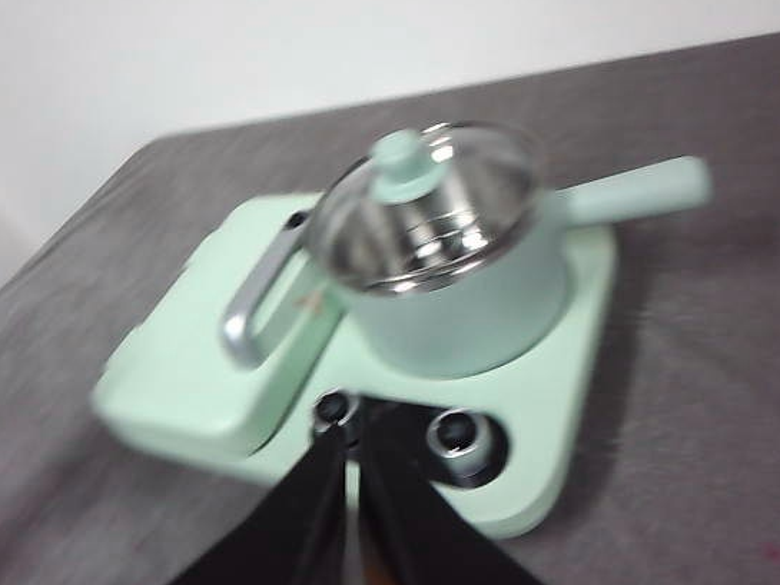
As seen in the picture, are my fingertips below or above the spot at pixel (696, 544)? above
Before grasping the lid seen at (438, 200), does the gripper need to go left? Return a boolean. false
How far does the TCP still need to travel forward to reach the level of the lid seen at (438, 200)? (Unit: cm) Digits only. 28.0
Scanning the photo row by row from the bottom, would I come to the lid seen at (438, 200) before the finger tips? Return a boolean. false
